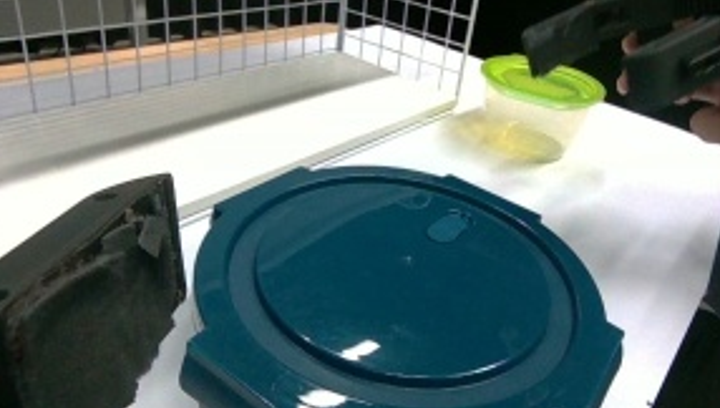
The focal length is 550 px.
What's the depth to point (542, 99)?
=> The range from the camera to point (542, 99) is 15.9 in.
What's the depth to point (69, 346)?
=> The range from the camera to point (69, 346) is 2.7 in.
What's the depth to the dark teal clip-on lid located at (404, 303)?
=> The range from the camera to the dark teal clip-on lid located at (404, 303) is 7.2 in.
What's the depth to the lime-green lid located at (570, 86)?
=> The range from the camera to the lime-green lid located at (570, 86) is 17.4 in.
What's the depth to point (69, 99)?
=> The range from the camera to point (69, 99) is 17.3 in.
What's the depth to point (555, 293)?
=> The range from the camera to point (555, 293) is 7.9 in.
